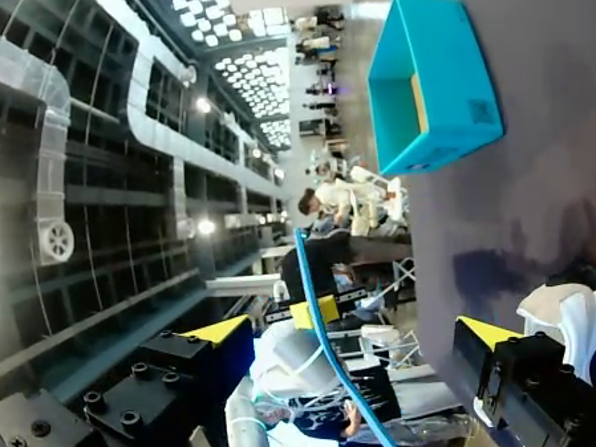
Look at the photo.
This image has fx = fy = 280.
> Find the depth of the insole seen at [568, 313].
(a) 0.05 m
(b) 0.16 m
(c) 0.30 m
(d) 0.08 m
(b)
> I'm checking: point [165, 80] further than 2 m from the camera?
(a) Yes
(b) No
(a)
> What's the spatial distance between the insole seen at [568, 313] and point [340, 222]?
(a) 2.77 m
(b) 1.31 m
(a)
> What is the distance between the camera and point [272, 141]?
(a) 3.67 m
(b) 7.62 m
(b)
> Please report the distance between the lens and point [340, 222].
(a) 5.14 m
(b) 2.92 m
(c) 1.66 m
(b)
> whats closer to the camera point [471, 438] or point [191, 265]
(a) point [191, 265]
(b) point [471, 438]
(b)
